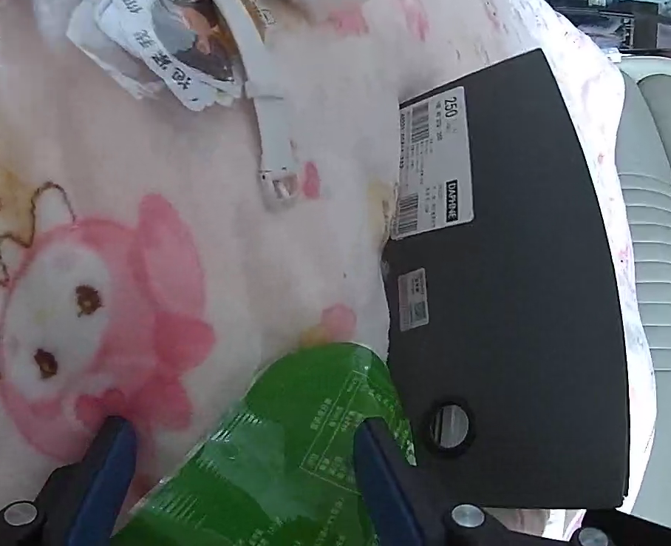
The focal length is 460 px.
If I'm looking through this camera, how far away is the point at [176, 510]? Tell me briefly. The depth is 3.8 in.
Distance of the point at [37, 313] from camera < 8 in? Yes
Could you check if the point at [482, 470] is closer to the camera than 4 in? No
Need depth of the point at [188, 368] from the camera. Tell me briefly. 4.6 in, roughly.
